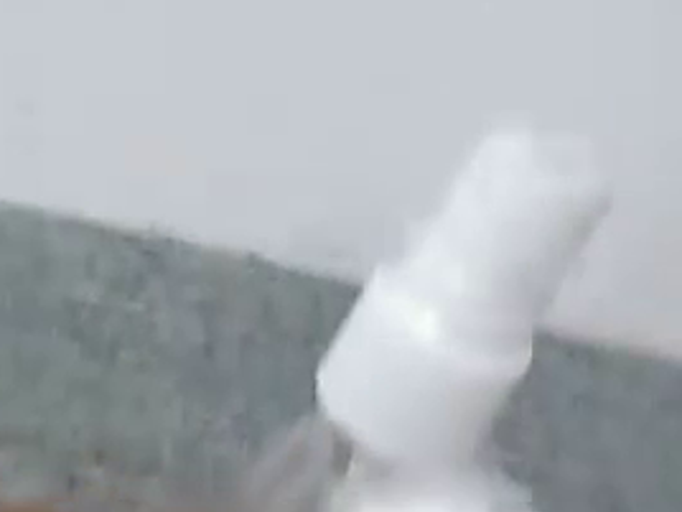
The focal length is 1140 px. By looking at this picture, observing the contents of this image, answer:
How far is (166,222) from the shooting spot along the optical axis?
0.369 m

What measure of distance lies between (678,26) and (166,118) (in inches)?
5.84

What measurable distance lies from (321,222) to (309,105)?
0.038 metres

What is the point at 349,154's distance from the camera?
1.124ft

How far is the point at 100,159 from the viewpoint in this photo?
0.363 m

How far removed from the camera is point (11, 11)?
34.1cm

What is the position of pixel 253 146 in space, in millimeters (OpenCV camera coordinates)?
(-26, -32, 349)

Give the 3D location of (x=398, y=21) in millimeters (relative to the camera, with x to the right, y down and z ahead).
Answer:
(16, -62, 317)

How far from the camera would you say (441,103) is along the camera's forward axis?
0.327m

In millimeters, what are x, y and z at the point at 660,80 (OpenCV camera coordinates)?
(85, -46, 309)

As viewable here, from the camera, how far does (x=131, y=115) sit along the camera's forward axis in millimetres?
352

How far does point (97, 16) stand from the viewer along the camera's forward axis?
0.336 metres

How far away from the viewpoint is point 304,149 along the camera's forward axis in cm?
34.6

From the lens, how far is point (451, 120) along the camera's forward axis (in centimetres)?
32.8

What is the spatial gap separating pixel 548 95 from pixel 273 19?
7.8cm
